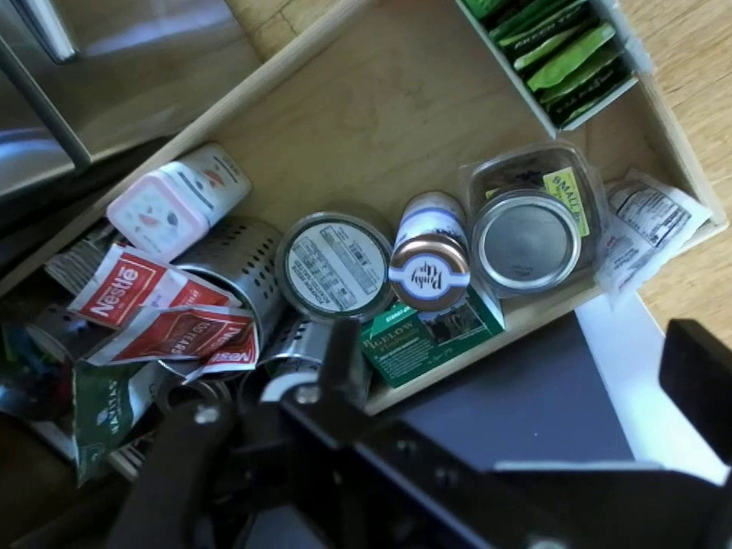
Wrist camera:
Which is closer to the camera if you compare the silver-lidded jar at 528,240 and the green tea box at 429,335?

Should be the silver-lidded jar.

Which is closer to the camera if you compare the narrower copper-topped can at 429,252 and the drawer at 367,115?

Should be the narrower copper-topped can.

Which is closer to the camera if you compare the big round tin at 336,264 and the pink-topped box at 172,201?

Should be the pink-topped box.

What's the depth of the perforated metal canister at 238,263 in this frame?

Looks like 49.9 centimetres.

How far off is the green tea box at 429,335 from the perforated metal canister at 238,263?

Around 18.9 centimetres.

